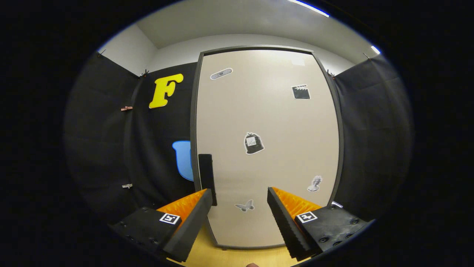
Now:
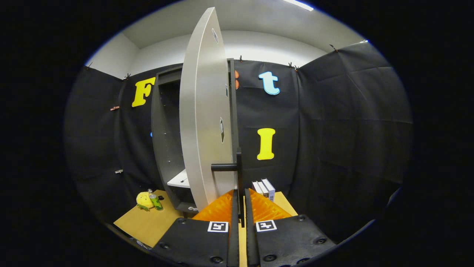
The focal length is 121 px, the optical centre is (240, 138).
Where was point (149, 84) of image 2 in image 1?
[172, 82]
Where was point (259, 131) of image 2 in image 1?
hidden
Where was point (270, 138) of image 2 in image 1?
hidden
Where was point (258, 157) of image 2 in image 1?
hidden
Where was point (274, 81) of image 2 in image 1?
hidden
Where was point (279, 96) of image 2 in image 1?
hidden
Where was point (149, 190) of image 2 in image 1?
hidden
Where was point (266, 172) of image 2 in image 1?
hidden
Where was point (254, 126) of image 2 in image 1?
hidden
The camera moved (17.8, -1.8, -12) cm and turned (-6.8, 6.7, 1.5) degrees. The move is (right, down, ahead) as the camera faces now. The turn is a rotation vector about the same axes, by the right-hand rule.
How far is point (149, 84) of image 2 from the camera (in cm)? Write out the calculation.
In image 1: (172, 82)
Lens distortion: too large to triangulate
Depth ~ 73.4 cm
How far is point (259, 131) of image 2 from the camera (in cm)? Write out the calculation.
In image 1: hidden, so can't triangulate
Depth ~ 101.1 cm
